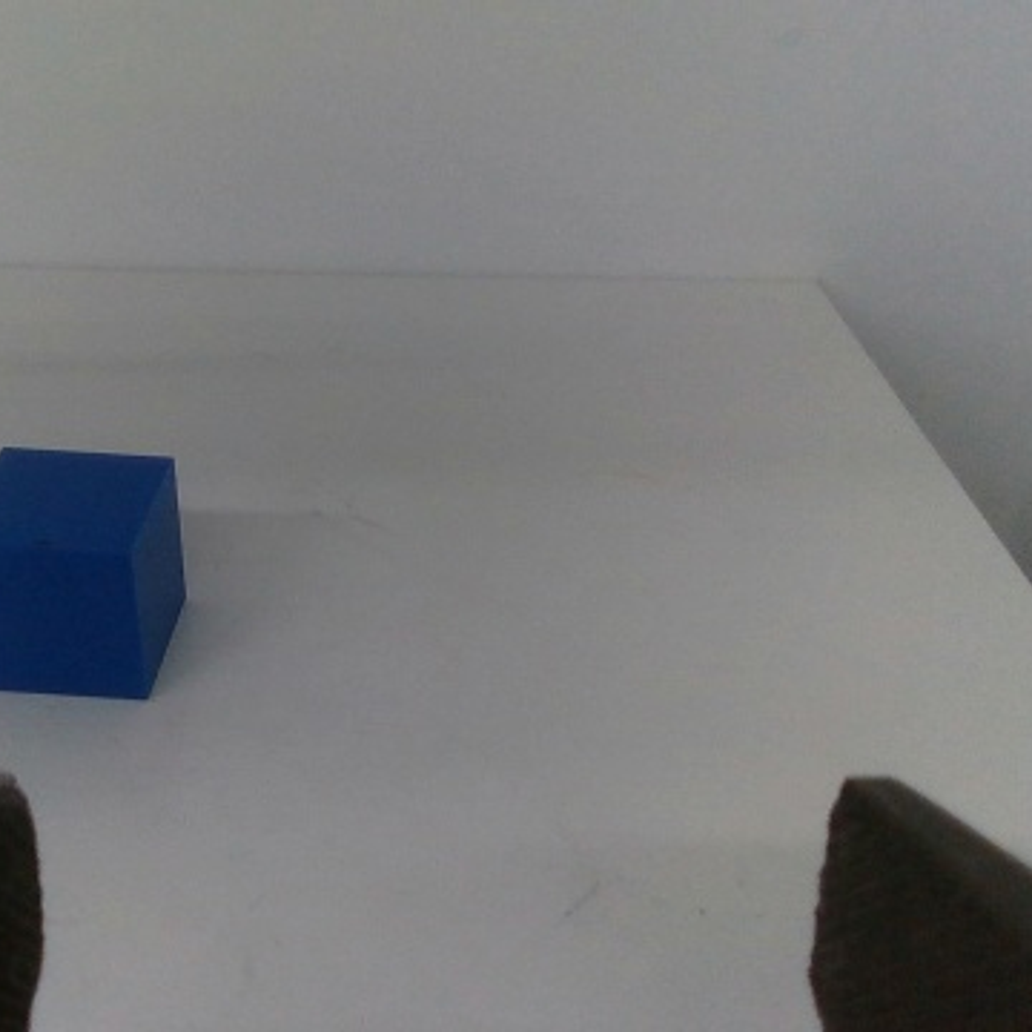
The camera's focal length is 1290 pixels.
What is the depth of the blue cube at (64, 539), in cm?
36.5
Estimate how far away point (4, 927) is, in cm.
10.6
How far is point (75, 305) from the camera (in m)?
0.60
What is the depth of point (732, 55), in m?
0.58
